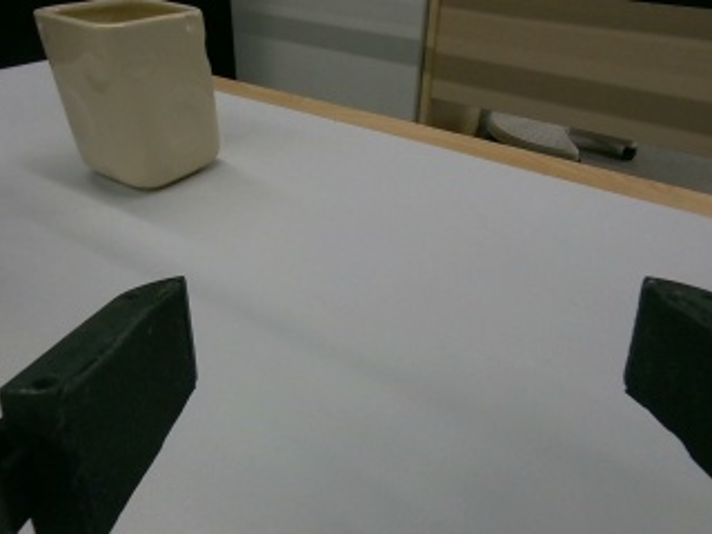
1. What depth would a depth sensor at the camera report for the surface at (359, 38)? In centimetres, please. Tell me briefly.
The distance from the camera to the surface at (359, 38) is 149.3 centimetres.
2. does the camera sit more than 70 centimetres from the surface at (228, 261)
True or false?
false
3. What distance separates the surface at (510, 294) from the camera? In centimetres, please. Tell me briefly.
Looking through the camera, the surface at (510, 294) is about 25.9 centimetres away.
